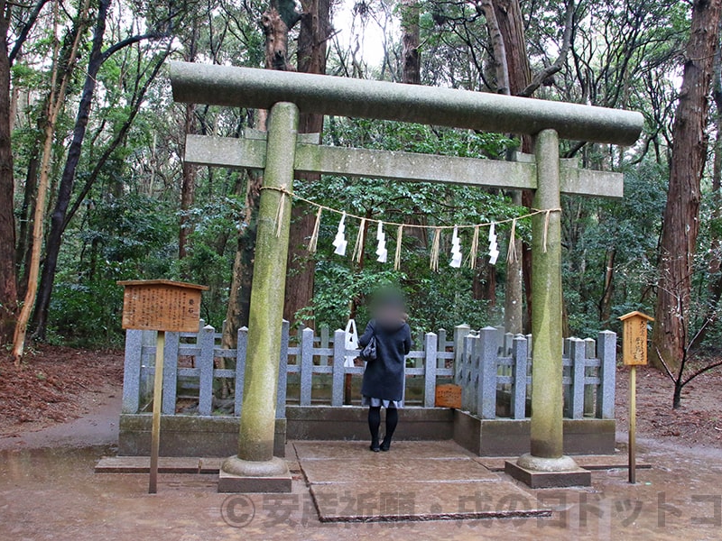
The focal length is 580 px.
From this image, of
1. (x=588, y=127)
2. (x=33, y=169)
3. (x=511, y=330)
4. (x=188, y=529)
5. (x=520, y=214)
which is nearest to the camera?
(x=188, y=529)

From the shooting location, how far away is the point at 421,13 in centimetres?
1604

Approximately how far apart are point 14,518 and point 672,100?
2289 cm

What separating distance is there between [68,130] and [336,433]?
14611 millimetres

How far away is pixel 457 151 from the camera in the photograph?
8824 mm

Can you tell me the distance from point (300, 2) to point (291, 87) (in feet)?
24.6

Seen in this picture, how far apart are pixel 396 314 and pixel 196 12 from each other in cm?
1459

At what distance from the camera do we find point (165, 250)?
1993cm

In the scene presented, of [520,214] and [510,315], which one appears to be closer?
[520,214]

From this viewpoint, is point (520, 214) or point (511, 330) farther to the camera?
point (511, 330)

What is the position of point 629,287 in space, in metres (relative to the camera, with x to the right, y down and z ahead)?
(9.63, 0.60, 20.62)

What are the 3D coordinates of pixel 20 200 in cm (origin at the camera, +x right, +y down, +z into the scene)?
(-1395, -287, 2392)

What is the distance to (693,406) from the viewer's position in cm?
1030

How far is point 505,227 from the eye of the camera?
1007cm

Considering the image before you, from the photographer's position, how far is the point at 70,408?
9506mm

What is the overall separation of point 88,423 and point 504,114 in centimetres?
726

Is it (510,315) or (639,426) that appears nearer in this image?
(639,426)

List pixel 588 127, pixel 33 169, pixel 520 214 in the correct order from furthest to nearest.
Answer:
1. pixel 33 169
2. pixel 520 214
3. pixel 588 127

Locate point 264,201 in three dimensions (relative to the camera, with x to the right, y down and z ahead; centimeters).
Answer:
(-91, -66, 553)

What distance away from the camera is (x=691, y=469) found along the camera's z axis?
666 centimetres

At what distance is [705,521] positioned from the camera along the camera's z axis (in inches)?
189

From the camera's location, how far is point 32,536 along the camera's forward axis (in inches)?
162

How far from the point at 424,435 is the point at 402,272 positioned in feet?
8.48
